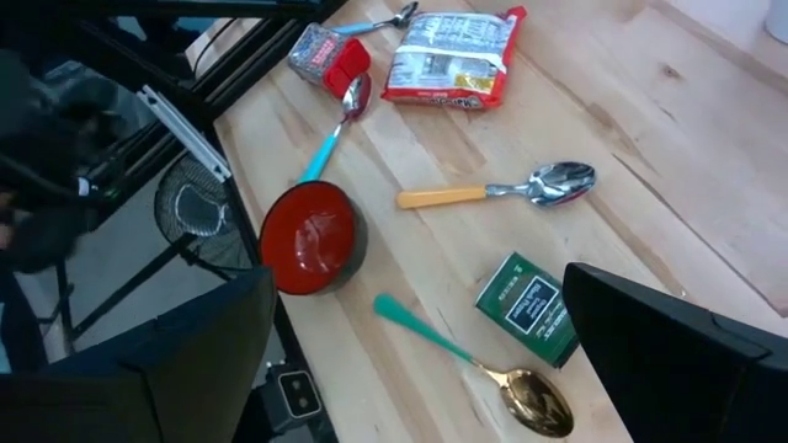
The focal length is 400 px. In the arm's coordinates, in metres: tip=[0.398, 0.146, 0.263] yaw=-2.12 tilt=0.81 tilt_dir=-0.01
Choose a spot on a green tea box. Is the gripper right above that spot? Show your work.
Green tea box: pixel (532, 305)
Where the gripper would land: (551, 326)
Offset right in the image ≈ -0.013 m
Offset up in the image ≈ 0.015 m
Image right, in the arm's axes = (cos(yaw), sin(yaw)) = (cos(-2.12), sin(-2.12)) = (-0.522, -0.853)
Image up, in the arm's axes = (-sin(yaw), cos(yaw)) = (0.853, -0.522)
Move = offset right × image right + offset up × image up = -0.013 × (-0.522, -0.853) + 0.015 × (0.853, -0.522) = (0.020, 0.003) m
New position = tip + move = (0.398, 0.146) + (0.020, 0.003) = (0.418, 0.149) m
Distance to move = √(0.020² + 0.003²) = 0.02022 m
Lined up (within 0.02 m)? 0.02022 ≥ 0.02, so no
